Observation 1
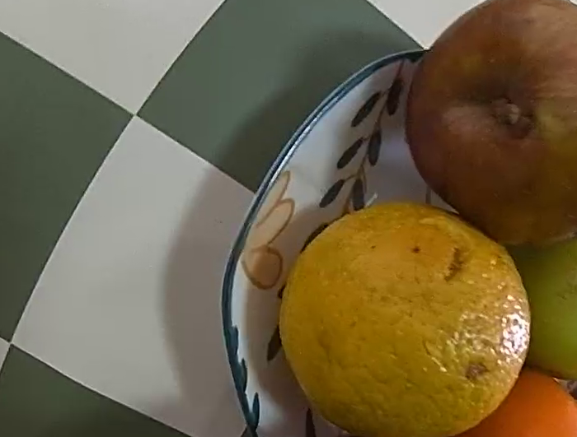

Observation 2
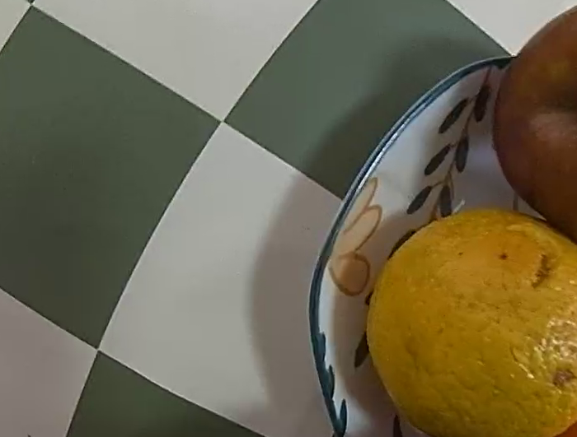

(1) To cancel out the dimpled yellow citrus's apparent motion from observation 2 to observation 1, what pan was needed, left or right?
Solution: left
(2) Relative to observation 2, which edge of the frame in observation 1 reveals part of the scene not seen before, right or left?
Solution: right
